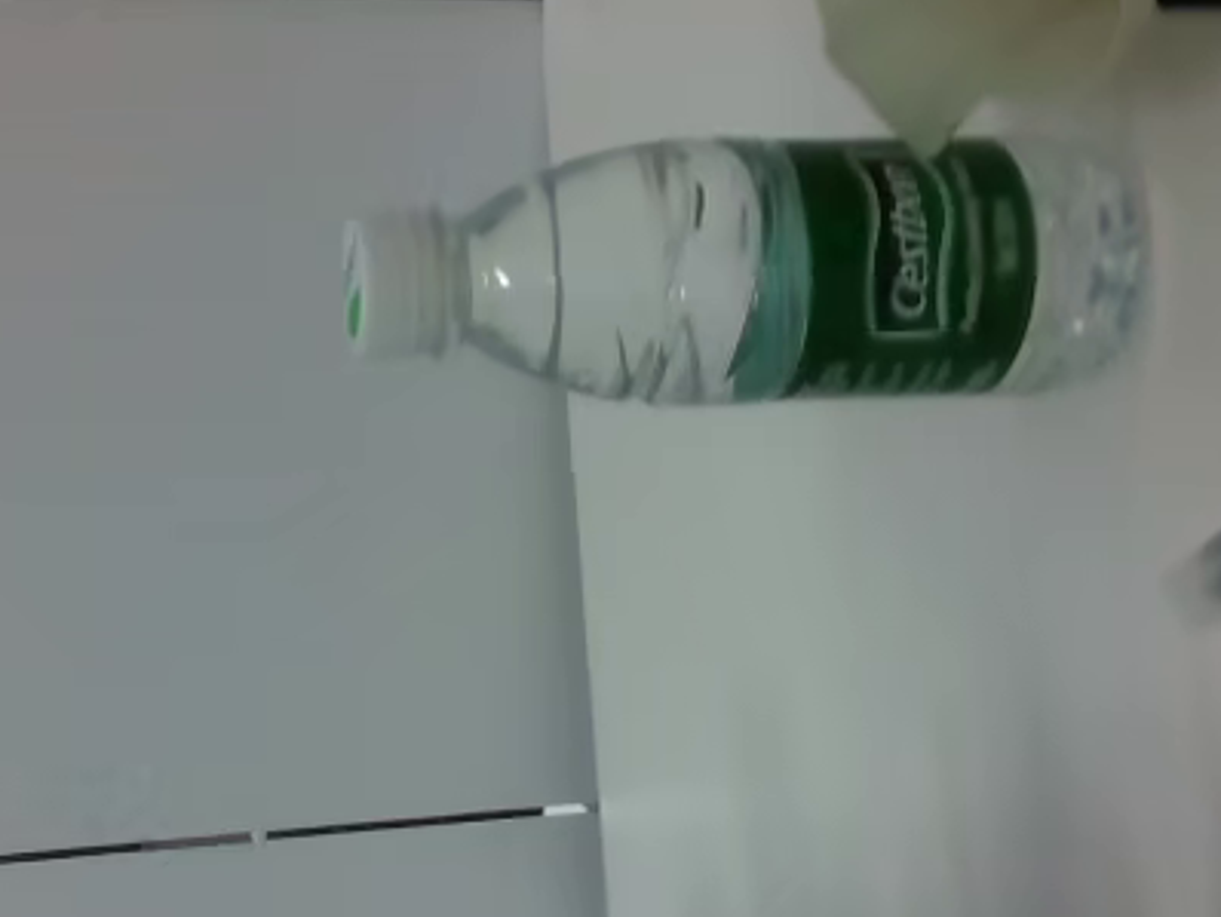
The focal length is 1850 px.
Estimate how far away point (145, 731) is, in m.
0.883
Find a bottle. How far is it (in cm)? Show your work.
Position in the image: (691, 268)
Endpoints: (348, 272), (1142, 272)
Apparent span = 1142 - 348 = 794 px
True span ≈ 17.8 cm
Distance = focal length · true span / apparent span = 1850 · 17.8 / 794 = 41.5 cm
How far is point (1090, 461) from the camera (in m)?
0.450
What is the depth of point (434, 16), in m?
0.908
